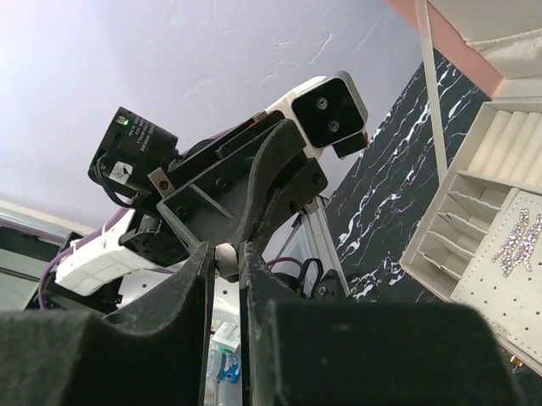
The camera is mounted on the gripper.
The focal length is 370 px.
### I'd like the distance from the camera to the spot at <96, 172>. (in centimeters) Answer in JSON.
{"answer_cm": 28.7}

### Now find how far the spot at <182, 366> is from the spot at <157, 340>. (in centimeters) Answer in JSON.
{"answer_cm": 2.1}

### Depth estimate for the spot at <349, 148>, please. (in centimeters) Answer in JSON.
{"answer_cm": 27.4}

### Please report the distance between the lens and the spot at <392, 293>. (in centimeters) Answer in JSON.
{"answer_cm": 48.2}

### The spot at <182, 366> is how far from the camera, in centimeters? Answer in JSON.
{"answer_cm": 6.3}

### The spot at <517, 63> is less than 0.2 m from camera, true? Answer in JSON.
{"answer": false}

